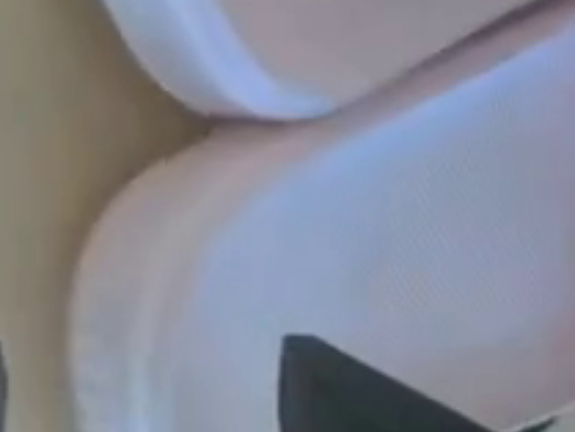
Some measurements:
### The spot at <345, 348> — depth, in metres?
Roughly 0.199 metres

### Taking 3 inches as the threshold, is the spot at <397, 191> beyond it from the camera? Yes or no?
Yes

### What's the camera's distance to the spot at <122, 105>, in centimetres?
Roughly 16.7 centimetres

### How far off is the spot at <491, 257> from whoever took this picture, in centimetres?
Roughly 22.6 centimetres

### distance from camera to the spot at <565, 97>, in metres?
Roughly 0.231 metres

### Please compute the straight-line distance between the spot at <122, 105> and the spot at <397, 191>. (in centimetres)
Roughly 6.5 centimetres

